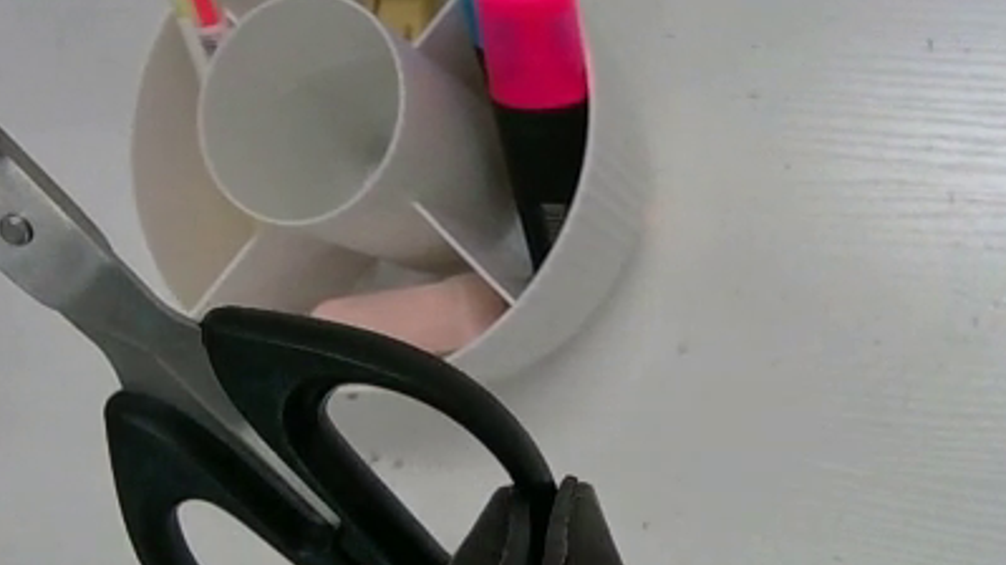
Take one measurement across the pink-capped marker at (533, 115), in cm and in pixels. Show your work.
Real span ~ 2.5 cm
Opposite edges: (496, 122), (586, 107)
Apparent span = sqrt((586 - 496)**2 + (122 - 107)**2) = 91 px
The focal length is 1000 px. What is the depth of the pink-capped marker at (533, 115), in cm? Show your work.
Distance from the camera = focal length * real span / apparent span = 1000 * 2.5 / 91 = 27.5 cm
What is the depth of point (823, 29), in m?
0.339
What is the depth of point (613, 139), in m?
0.281
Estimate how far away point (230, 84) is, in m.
0.269
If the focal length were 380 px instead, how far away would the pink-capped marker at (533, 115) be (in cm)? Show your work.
Distance from the camera = focal length * real span / apparent span = 380 * 2.5 / 91 = 10.4 cm
